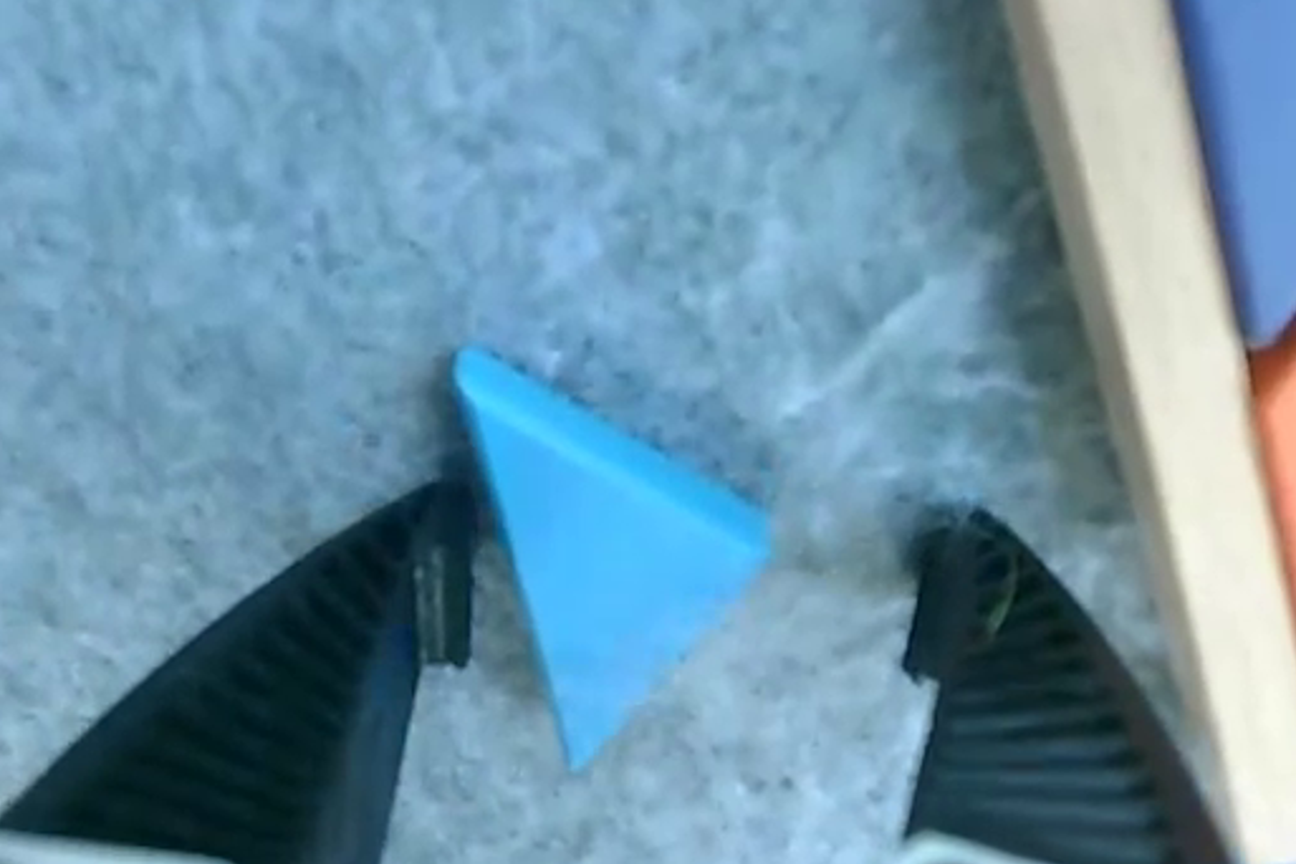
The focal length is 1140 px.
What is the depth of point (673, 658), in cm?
11.2
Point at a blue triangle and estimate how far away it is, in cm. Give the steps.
Pixel: (605, 541)
Edge pixels: (511, 561), (733, 494)
Apparent span = √((733 - 511)² + (561 - 494)²) = 232 px
Real span ≈ 2.2 cm
Distance = focal length × real span / apparent span = 1140 × 2.2 / 232 = 10.8 cm
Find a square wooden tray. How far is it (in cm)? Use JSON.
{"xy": [1059, 175], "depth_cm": 9.5}
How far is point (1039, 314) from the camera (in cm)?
10.6
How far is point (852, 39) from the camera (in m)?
0.10
